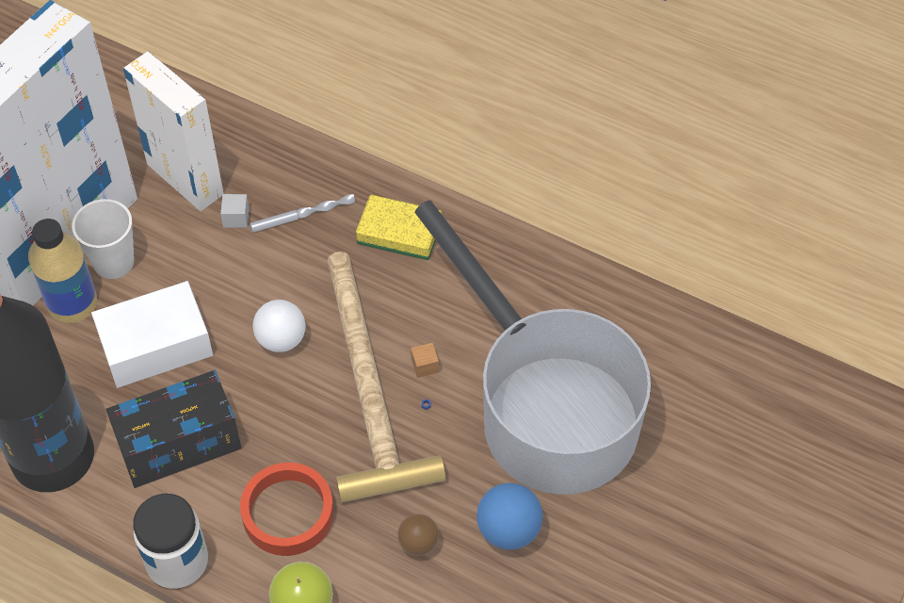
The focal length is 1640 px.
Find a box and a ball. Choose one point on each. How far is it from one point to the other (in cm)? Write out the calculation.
Box: at (174, 428), depth ~ 165.8 cm
Ball: at (509, 515), depth ~ 161.2 cm
Gap across the image ~ 34.8 cm
Depth gap = 165.8 - 161.2 = 4.6 cm
Total distance = sqrt(gap across the image**2 + depth gap**2) = sqrt(34.8**2 + 4.6**2) = 35.1 cm
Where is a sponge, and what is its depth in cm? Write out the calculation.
Position in the image: (394, 228)
Opposite edges: (392, 252), (403, 202)
Apparent size = sqrt((403 - 392)**2 + (252 - 202)**2) = 51 px
Real size ~ 6.0 cm
Distance from the camera = focal length * real size / apparent size = 1640 * 6.0 / 51 = 192.9 cm
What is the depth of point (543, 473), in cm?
166.0
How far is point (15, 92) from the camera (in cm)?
160.0
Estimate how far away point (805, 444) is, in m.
1.728
